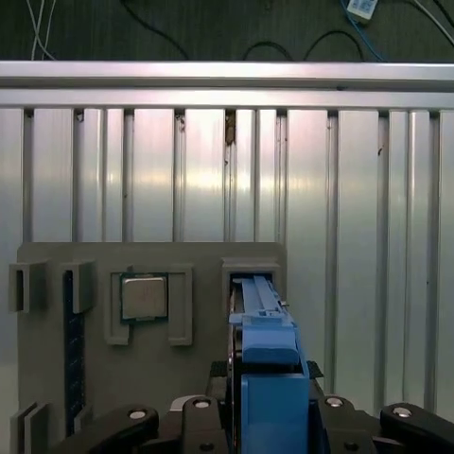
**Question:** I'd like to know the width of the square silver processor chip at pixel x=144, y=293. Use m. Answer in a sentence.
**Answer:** The true width of the square silver processor chip at pixel x=144, y=293 is 0.032 m.

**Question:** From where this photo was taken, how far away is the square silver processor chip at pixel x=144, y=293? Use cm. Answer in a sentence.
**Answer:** The square silver processor chip at pixel x=144, y=293 appears at a camera distance of 27.7 cm.

